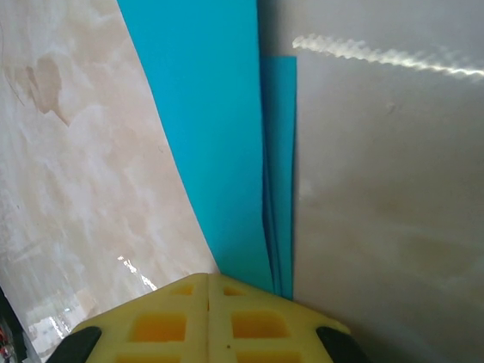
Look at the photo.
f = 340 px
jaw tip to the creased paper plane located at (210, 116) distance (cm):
4.9
